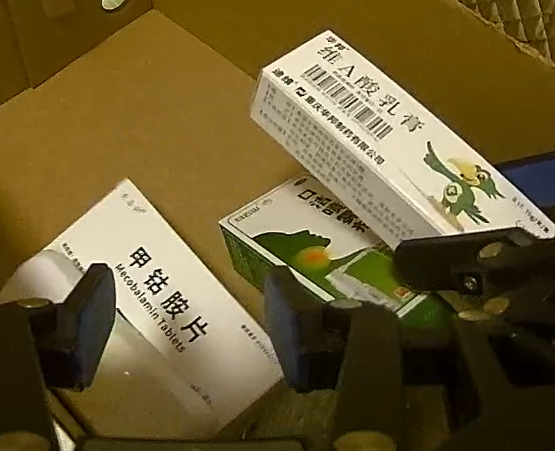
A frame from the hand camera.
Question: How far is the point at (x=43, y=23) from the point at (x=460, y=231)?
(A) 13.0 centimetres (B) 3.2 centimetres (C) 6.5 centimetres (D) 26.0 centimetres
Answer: (D) 26.0 centimetres

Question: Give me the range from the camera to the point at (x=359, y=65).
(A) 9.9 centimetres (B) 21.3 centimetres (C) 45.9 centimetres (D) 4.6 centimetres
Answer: (B) 21.3 centimetres

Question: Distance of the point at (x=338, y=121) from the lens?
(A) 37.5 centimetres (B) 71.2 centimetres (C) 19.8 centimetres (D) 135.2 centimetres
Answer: (C) 19.8 centimetres

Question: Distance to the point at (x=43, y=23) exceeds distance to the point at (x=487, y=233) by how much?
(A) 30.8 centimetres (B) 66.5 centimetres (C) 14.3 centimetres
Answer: (C) 14.3 centimetres

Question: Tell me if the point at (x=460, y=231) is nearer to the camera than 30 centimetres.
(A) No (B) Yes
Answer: (B) Yes

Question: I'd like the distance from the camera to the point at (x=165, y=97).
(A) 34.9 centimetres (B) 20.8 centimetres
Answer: (A) 34.9 centimetres

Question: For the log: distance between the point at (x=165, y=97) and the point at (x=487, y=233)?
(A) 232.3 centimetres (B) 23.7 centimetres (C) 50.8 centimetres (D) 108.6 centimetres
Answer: (B) 23.7 centimetres

